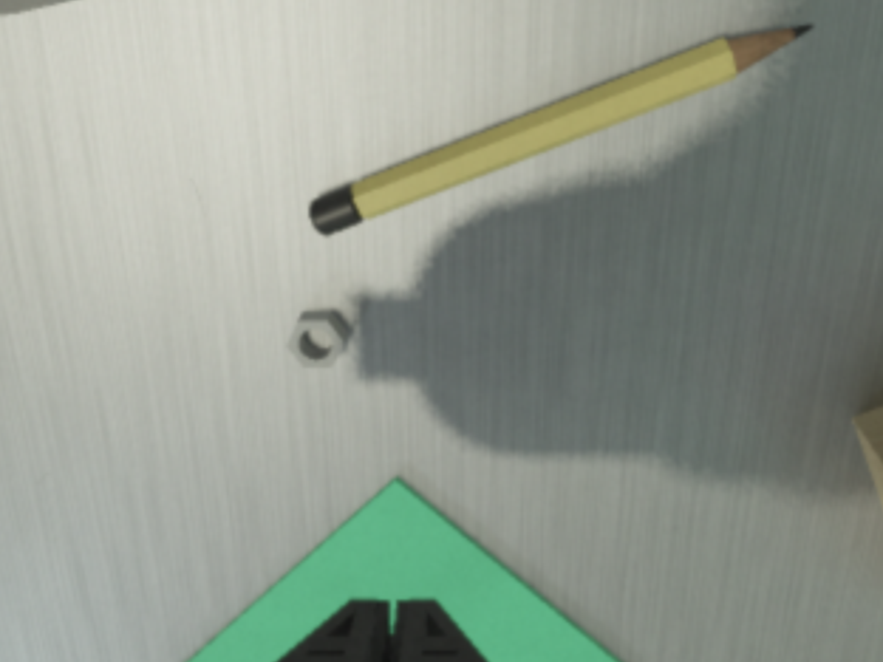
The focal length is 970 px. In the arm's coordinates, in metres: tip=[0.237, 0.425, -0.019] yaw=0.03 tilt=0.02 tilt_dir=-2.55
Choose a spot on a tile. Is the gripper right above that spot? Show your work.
Tile: at (420, 561)
Spot straight below the gripper: (431, 375)
Error right in the picture ~ -0.003 m
Error up in the picture ~ -0.043 m
Picture right, in the arm's axes = (cos(yaw), sin(yaw)) = (cos(0.03), sin(0.03)) = (1.000, 0.030)
Picture up, in the arm's axes = (-sin(yaw), cos(yaw)) = (-0.030, 1.000)
Move = error right * picture right + error up * picture up = -0.003 * (1.000, 0.030) + (-0.043) * (-0.030, 1.000) = (-0.002, -0.043) m
Goal = tip + move = (0.237, 0.425) + (-0.002, -0.043) = (0.235, 0.382) m
Length of the move = sqrt((-0.002)**2 + (-0.043)**2) = 0.043 m
Lined up (within 0.02 m)? 0.043 >= 0.02, so no
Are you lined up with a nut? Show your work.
Nut: at (307, 349)
Spot straight below the gripper: (431, 375)
Error right in the picture ~ -0.023 m
Error up in the picture ~ 0.007 m
Picture right, in the arm's axes = (cos(yaw), sin(yaw)) = (cos(0.03), sin(0.03)) = (1.000, 0.030)
Picture up, in the arm's axes = (-sin(yaw), cos(yaw)) = (-0.030, 1.000)
Move = error right * picture right + error up * picture up = -0.023 * (1.000, 0.030) + 0.007 * (-0.030, 1.000) = (-0.023, 0.006) m
Goal = tip + move = (0.237, 0.425) + (-0.023, 0.006) = (0.214, 0.431) m
Length of the move = sqrt((-0.023)**2 + 0.006**2) = 0.024 m
Lined up (within 0.02 m)? 0.024 >= 0.02, so no
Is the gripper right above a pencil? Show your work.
Pencil: at (547, 128)
Spot straight below the gripper: (431, 375)
Error right in the picture ~ 0.021 m
Error up in the picture ~ 0.049 m
Picture right, in the arm's axes = (cos(yaw), sin(yaw)) = (cos(0.03), sin(0.03)) = (1.000, 0.030)
Picture up, in the arm's axes = (-sin(yaw), cos(yaw)) = (-0.030, 1.000)
Move = error right * picture right + error up * picture up = 0.021 * (1.000, 0.030) + 0.049 * (-0.030, 1.000) = (0.020, 0.050) m
Goal = tip + move = (0.237, 0.425) + (0.020, 0.050) = (0.257, 0.475) m
Length of the move = sqrt(0.020**2 + 0.050**2) = 0.054 m
Lined up (within 0.02 m)? 0.054 >= 0.02, so no
